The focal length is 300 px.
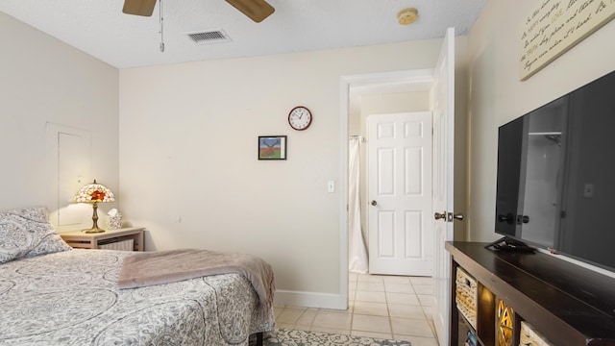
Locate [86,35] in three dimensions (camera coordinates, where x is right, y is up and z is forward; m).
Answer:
(-1.88, 1.17, 2.53)

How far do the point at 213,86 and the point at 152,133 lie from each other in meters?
0.85

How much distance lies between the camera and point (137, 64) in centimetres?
314

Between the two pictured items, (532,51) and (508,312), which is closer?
(508,312)

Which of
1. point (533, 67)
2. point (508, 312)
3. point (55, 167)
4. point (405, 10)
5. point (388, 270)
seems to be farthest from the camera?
point (388, 270)

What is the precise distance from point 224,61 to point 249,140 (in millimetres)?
851

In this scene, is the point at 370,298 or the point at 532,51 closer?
the point at 532,51

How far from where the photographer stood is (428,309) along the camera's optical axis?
2660 mm

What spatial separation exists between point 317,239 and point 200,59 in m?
2.15

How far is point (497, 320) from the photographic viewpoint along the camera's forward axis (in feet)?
3.67

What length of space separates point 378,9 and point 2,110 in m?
2.88

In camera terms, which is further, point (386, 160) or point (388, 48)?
point (386, 160)

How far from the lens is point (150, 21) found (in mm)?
2309

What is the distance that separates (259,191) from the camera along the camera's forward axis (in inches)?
115

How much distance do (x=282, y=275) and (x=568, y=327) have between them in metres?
2.42

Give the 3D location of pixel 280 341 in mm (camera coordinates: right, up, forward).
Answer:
(-195, -1198, 2109)

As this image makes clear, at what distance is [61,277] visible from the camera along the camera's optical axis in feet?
5.30

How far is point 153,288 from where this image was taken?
1424 millimetres

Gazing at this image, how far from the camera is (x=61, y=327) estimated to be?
1.04 m

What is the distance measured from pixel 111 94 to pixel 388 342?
3.52m

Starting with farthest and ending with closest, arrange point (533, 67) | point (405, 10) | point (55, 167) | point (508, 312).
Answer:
point (55, 167) > point (405, 10) > point (533, 67) > point (508, 312)

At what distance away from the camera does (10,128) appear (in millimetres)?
2264

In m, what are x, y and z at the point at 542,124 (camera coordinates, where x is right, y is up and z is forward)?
(0.90, 0.19, 1.14)
